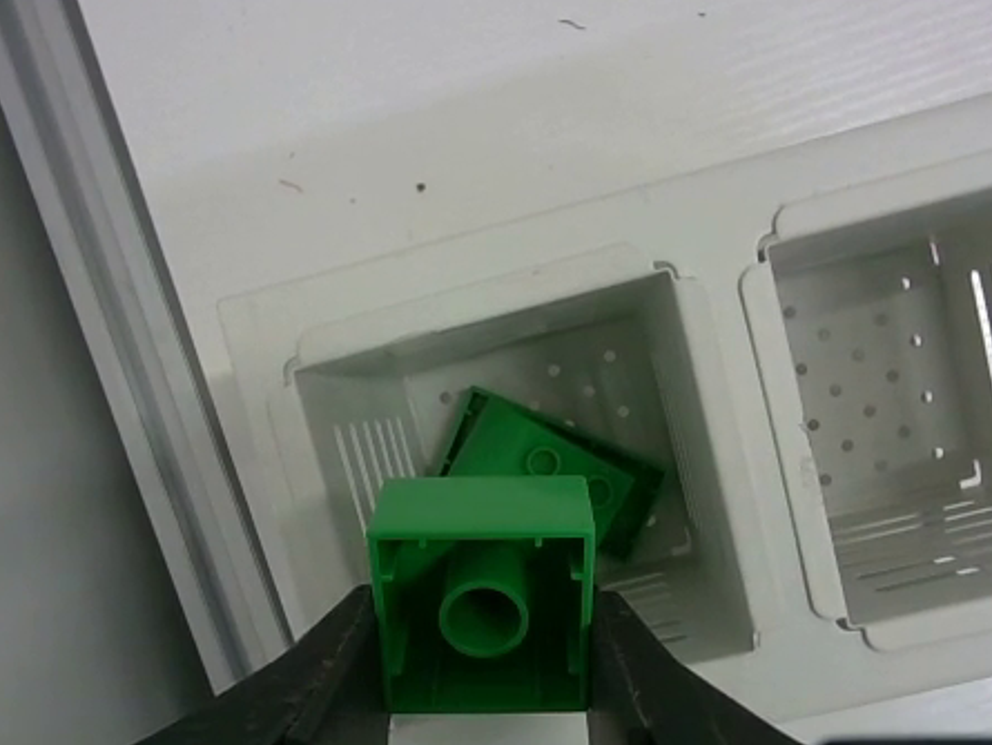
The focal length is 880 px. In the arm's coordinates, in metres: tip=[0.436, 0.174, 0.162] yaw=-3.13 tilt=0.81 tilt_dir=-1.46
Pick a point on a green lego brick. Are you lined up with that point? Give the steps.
Green lego brick: at (484, 558)
Going straight down, the gripper lands at: (490, 611)
Error right in the picture ≈ 0.001 m
Error up in the picture ≈ 0.011 m
Picture right, in the arm's axes = (cos(yaw), sin(yaw)) = (cos(-3.13), sin(-3.13)) = (-1.000, -0.012)
Picture up, in the arm's axes = (-sin(yaw), cos(yaw)) = (0.012, -1.000)
Move = error right × picture right + error up × picture up = 0.001 × (-1.000, -0.012) + 0.011 × (0.012, -1.000) = (-0.001, -0.011) m
Goal = tip + move = (0.436, 0.174) + (-0.001, -0.011) = (0.435, 0.163) m
Length of the move = √((-0.001)² + (-0.011)²) = 0.011 m
Lined up (within 0.02 m)? 0.011 < 0.02, so yes
